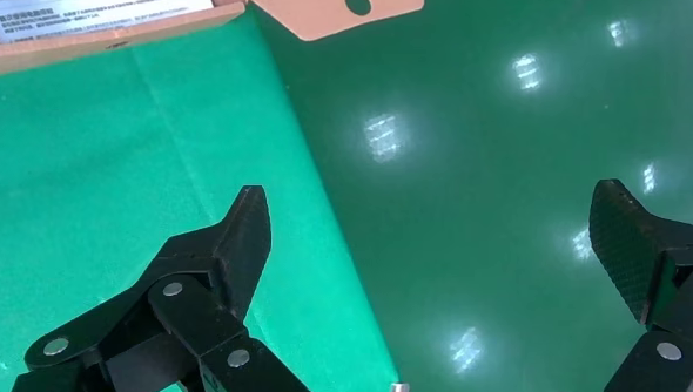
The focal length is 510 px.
point (x=344, y=274) camera distance ... 19in
point (x=589, y=142)/point (x=686, y=116) farther from lens ... Point (x=686, y=116)
point (x=546, y=175) depth (from camera) ... 26in
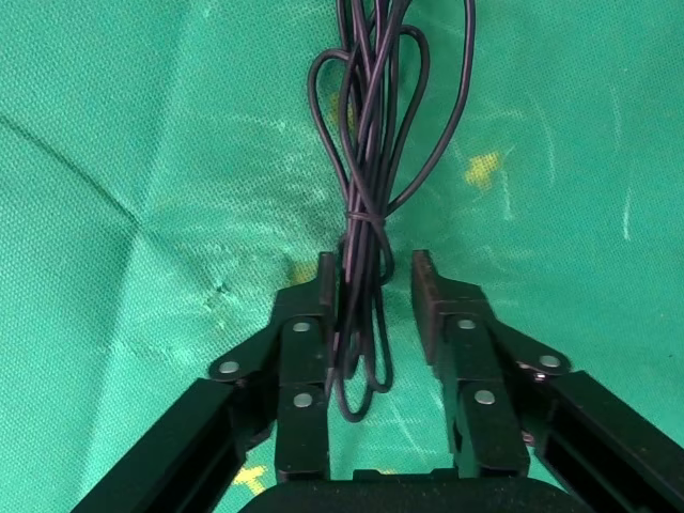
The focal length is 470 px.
point (x=78, y=153) camera distance ... 6in
point (x=141, y=150)/point (x=521, y=326) farther from lens ... Point (x=521, y=326)
point (x=400, y=82) depth (from camera) ... 6in
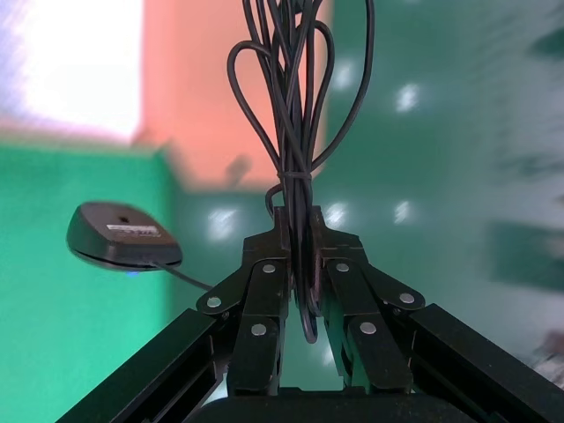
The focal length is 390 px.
point (x=78, y=345) camera distance ... 15in
point (x=72, y=327)/point (x=351, y=216) farther from lens ... Point (x=351, y=216)
point (x=43, y=158) depth (from camera) ... 14in
